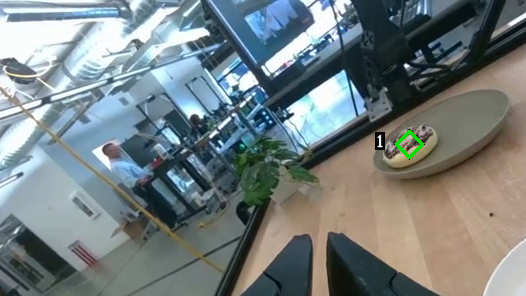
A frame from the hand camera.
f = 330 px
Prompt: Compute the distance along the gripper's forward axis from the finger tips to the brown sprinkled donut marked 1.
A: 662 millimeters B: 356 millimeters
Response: B

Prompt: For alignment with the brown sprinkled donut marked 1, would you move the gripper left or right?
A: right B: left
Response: A

